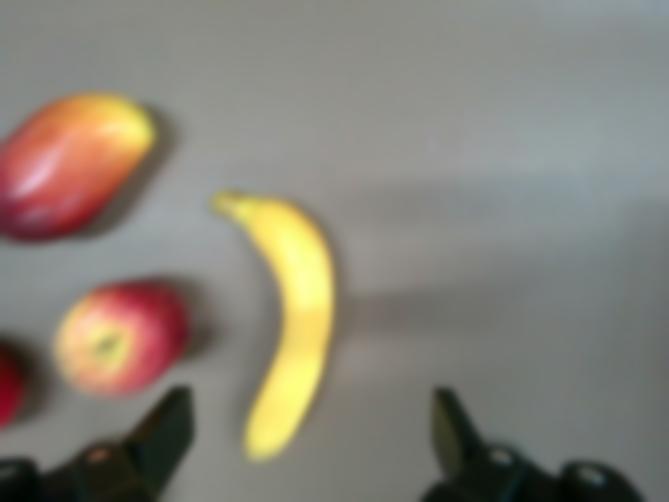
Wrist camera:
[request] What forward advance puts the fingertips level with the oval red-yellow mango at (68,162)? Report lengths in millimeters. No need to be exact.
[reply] 82mm
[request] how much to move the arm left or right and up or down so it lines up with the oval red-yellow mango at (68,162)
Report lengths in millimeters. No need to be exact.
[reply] left: 148mm, then up: 110mm
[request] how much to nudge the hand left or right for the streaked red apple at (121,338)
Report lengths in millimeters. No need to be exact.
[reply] left: 118mm
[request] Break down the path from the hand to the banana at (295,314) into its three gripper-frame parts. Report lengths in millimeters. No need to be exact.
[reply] left: 18mm, then up: 14mm, then forward: 107mm
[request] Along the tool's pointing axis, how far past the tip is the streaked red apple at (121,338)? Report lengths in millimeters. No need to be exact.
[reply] 74mm
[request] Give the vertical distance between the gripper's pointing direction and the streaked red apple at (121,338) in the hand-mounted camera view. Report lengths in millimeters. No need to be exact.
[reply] up: 7mm
